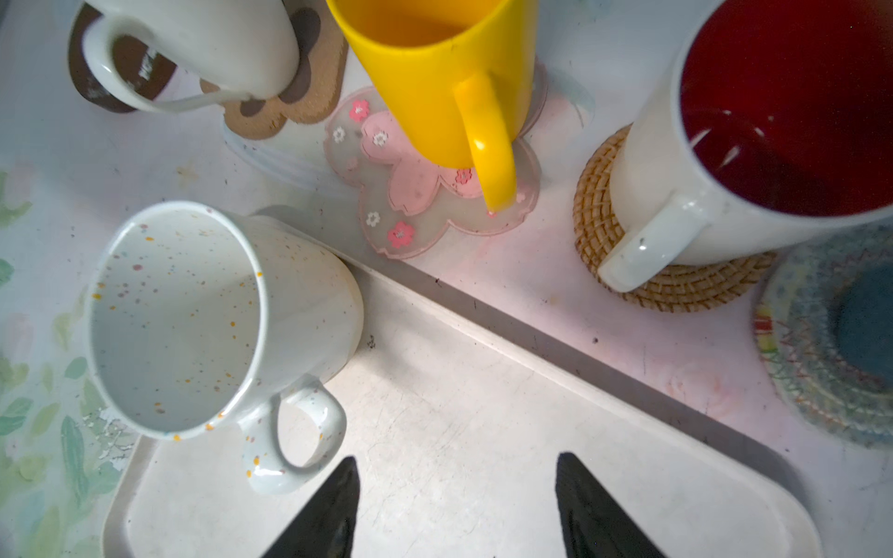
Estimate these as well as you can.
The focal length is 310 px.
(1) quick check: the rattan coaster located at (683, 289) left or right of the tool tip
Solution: right
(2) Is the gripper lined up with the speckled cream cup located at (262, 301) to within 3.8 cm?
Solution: No
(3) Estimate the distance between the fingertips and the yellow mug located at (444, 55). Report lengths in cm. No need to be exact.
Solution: 13
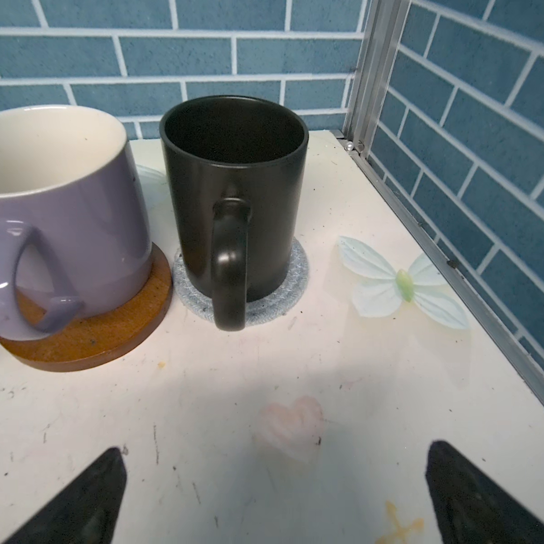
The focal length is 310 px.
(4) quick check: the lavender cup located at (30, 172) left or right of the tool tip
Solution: left
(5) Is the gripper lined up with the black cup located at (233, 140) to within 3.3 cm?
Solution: No
